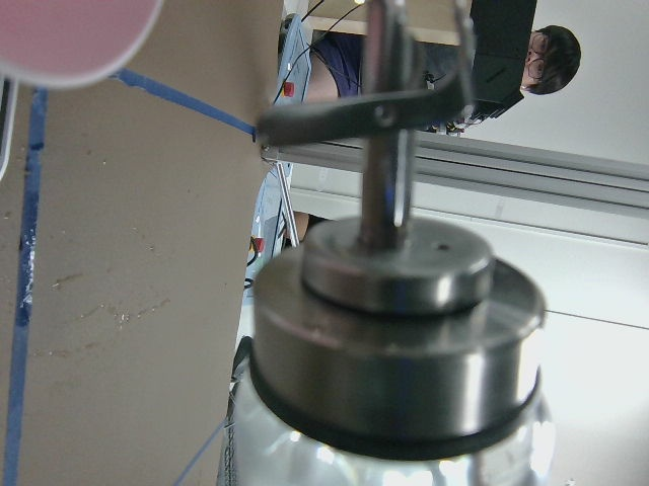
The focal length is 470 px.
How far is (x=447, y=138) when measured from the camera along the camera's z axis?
22.18 inches

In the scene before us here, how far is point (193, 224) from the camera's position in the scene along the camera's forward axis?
0.439 meters

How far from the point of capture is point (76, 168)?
26.4cm

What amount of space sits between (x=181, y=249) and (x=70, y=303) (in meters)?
0.147

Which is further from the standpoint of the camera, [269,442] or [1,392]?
[1,392]

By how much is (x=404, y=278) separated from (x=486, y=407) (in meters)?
0.042

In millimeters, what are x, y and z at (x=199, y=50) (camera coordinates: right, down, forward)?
(-105, -159, 388)

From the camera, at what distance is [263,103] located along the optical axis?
0.585 metres

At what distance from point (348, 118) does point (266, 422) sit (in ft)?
0.355

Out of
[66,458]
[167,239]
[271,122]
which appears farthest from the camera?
[167,239]

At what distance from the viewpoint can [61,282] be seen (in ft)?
0.876

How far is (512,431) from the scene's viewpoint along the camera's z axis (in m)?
0.137

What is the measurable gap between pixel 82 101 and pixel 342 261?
199 mm

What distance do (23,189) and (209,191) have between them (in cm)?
24.0

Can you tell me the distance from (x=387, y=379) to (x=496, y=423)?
39mm

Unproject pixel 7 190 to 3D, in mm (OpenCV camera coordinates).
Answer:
(-149, -24, 218)

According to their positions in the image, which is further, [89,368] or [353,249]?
[89,368]

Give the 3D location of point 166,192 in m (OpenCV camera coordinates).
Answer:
(-0.127, -0.039, 0.375)

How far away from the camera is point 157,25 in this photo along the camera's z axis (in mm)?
319

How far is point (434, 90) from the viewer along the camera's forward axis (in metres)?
0.142

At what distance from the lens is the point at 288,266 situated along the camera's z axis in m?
0.173

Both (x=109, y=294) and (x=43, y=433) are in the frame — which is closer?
(x=43, y=433)

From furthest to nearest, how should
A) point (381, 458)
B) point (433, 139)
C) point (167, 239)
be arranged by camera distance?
point (433, 139) → point (167, 239) → point (381, 458)
